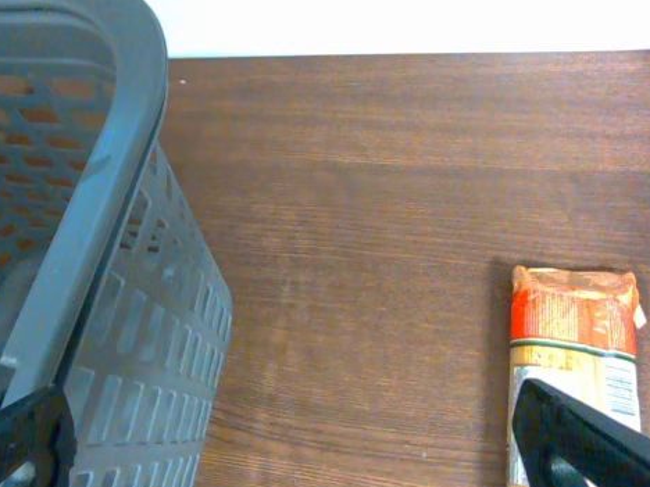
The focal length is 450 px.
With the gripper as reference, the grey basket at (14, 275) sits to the left.
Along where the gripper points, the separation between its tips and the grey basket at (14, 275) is 30.8 cm.
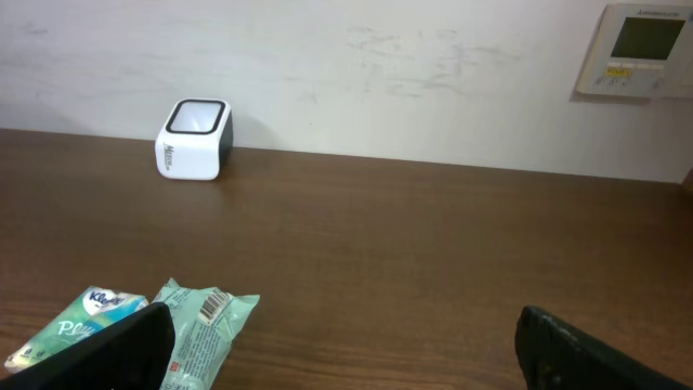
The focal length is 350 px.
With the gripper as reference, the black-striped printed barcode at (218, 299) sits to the left.
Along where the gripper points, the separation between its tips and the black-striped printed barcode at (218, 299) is 13.9 cm.
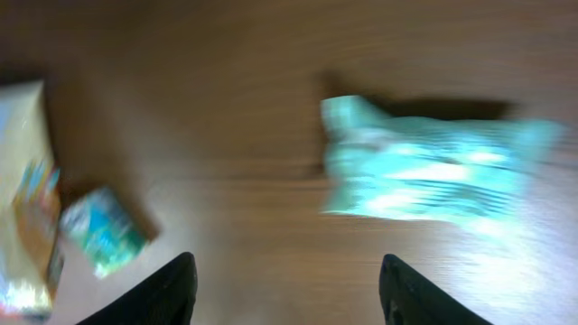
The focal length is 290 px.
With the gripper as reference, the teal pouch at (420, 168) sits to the right.
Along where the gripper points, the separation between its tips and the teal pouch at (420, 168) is 10.8 cm.
